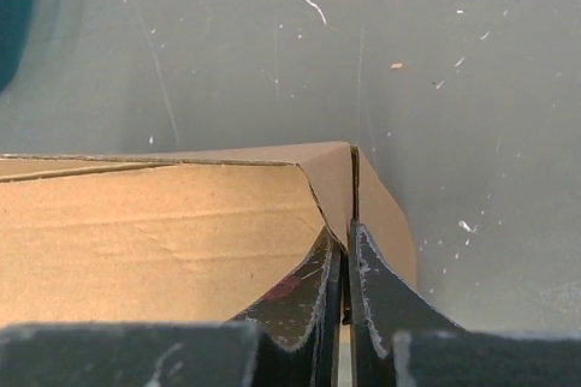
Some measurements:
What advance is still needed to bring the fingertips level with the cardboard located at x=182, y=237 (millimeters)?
23 millimeters.
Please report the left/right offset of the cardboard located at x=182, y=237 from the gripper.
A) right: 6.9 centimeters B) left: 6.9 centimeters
B)
